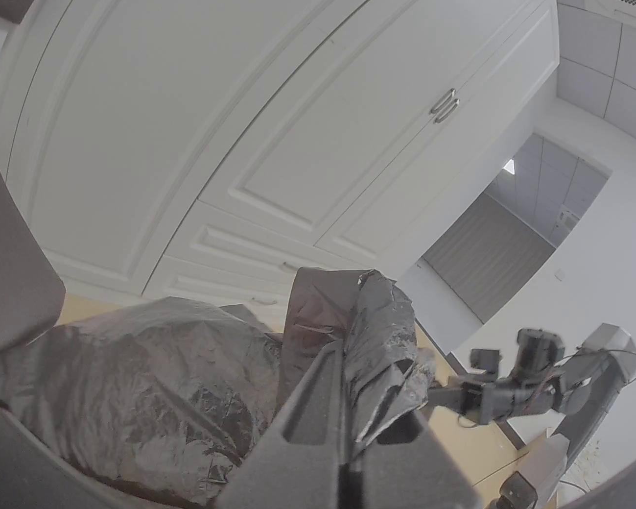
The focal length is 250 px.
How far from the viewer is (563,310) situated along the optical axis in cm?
150.9

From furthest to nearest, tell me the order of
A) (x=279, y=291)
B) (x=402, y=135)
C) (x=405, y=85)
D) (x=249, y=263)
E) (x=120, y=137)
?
(x=279, y=291) → (x=249, y=263) → (x=402, y=135) → (x=405, y=85) → (x=120, y=137)

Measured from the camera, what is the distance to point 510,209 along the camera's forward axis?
5.122 meters

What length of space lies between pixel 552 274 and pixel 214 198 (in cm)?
249.3

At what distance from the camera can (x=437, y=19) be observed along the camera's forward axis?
39.9cm

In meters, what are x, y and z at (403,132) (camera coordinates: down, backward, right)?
(-0.341, -0.631, 0.237)

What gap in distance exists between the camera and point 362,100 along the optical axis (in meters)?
0.515

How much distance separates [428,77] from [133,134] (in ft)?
2.274

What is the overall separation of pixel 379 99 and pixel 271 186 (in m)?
0.341

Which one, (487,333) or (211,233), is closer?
(211,233)

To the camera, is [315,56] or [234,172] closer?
[315,56]

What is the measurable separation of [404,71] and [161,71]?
525 millimetres

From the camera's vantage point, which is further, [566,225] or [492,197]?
[492,197]

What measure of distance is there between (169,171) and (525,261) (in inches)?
265.82

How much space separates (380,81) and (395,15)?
0.156 m

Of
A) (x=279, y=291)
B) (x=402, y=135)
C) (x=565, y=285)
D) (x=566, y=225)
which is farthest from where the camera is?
(x=566, y=225)

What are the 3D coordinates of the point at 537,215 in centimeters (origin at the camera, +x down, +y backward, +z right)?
(-66.7, -411.2, 461.9)

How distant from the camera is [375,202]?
800 mm

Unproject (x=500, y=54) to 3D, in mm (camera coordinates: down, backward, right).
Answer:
(-630, -523, 581)

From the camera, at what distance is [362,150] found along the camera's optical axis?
2.050ft

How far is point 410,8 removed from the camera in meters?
0.368

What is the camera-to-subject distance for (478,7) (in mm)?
387

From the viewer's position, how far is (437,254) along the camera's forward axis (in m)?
6.408
